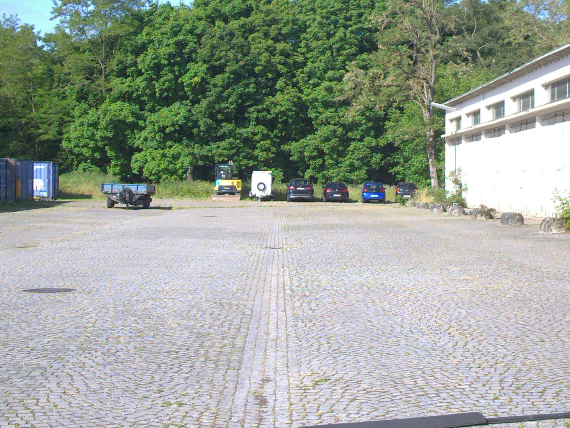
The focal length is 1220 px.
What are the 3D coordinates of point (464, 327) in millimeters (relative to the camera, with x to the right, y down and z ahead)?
(1834, 1153, 12498)

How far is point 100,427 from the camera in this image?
24.8 feet

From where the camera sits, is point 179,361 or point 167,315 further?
point 167,315

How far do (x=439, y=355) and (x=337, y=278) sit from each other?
8.34m

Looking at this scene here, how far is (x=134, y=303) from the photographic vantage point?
48.6 ft

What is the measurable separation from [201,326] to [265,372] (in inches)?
105

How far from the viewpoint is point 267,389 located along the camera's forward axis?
929 centimetres

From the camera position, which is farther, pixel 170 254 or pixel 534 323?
pixel 170 254

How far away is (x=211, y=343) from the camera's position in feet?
37.9

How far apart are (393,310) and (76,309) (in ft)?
12.1

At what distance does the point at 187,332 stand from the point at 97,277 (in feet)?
23.6

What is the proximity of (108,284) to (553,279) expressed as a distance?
21.0 ft

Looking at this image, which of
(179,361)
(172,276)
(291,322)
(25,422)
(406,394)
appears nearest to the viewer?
(25,422)

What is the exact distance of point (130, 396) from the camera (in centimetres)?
858

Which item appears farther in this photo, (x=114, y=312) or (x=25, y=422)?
(x=114, y=312)

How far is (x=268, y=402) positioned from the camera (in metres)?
8.77

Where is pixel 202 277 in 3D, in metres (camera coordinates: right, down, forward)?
(-1.31, 0.99, 19.24)

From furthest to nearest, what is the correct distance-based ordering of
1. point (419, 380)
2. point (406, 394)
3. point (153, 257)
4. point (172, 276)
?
point (153, 257) > point (172, 276) > point (419, 380) > point (406, 394)

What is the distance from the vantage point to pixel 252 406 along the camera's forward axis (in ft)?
28.2

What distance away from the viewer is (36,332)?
1200cm

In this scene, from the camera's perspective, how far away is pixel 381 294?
16.3 meters

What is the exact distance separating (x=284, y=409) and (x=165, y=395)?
0.89 m

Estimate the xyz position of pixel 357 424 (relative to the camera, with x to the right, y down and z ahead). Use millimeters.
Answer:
(466, 1354, 7909)
